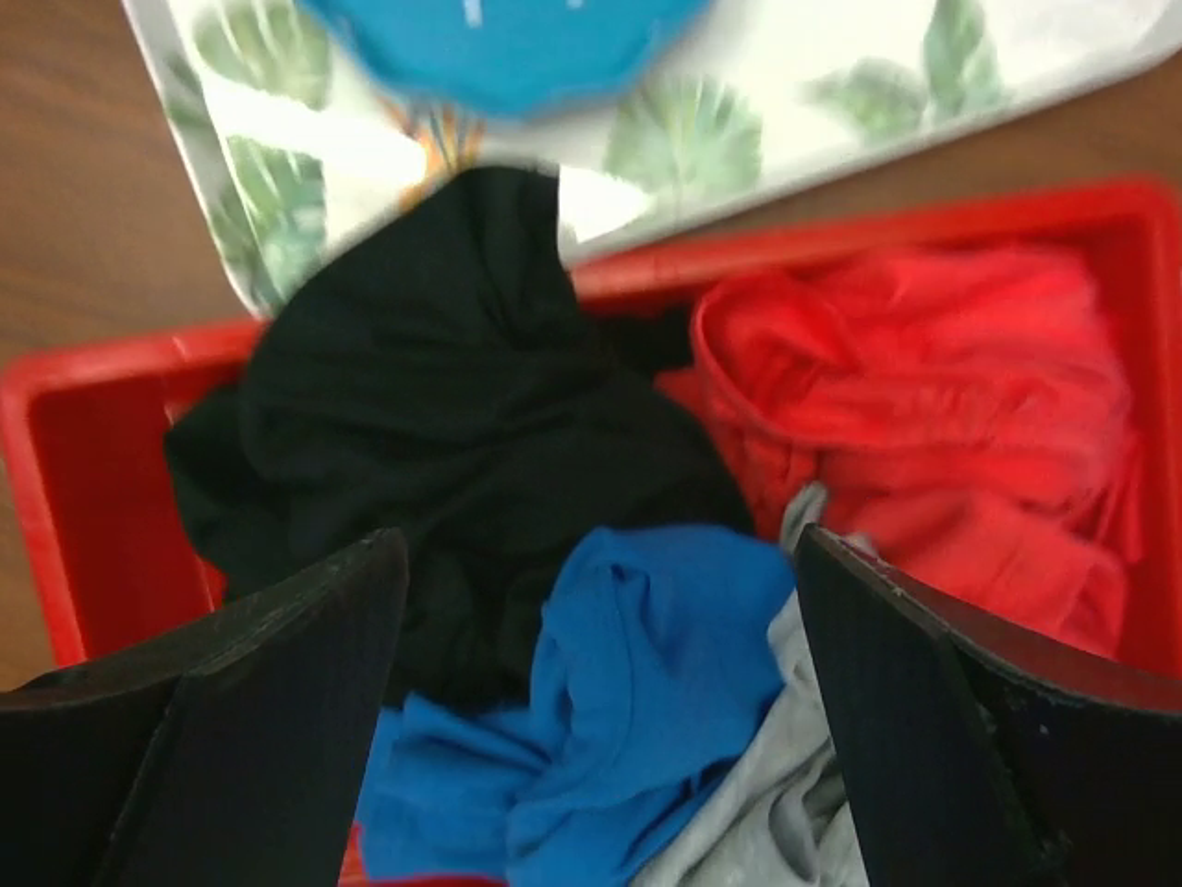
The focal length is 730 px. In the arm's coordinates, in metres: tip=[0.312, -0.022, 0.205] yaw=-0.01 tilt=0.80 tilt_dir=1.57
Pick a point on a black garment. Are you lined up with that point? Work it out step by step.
Black garment: pixel (433, 392)
Going straight down, the gripper lands at: (604, 484)
Offset right in the picture ~ -0.056 m
Offset up in the picture ~ 0.031 m
Picture right, in the arm's axes = (cos(yaw), sin(yaw)) = (cos(-0.01), sin(-0.01)) = (1.000, -0.010)
Picture up, in the arm's axes = (-sin(yaw), cos(yaw)) = (0.010, 1.000)
Move = offset right * picture right + offset up * picture up = -0.056 * (1.000, -0.010) + 0.031 * (0.010, 1.000) = (-0.056, 0.032) m
Target = tip + move = (0.312, -0.022) + (-0.056, 0.032) = (0.256, 0.010) m
Distance to move = sqrt((-0.056)**2 + 0.032**2) = 0.064 m
Lined up (within 0.02 m)? 0.064 >= 0.02, so no
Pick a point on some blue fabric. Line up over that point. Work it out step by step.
Blue fabric: pixel (564, 789)
Going straight down, the gripper lands at: (604, 484)
Offset right in the picture ~ -0.014 m
Offset up in the picture ~ -0.105 m
Picture right, in the arm's axes = (cos(yaw), sin(yaw)) = (cos(-0.01), sin(-0.01)) = (1.000, -0.010)
Picture up, in the arm's axes = (-sin(yaw), cos(yaw)) = (0.010, 1.000)
Move = offset right * picture right + offset up * picture up = -0.014 * (1.000, -0.010) + (-0.105) * (0.010, 1.000) = (-0.015, -0.105) m
Target = tip + move = (0.312, -0.022) + (-0.015, -0.105) = (0.297, -0.127) m
Distance to move = sqrt((-0.015)**2 + (-0.105)**2) = 0.106 m
Lined up before moving (within 0.02 m)? 0.106 >= 0.02, so no
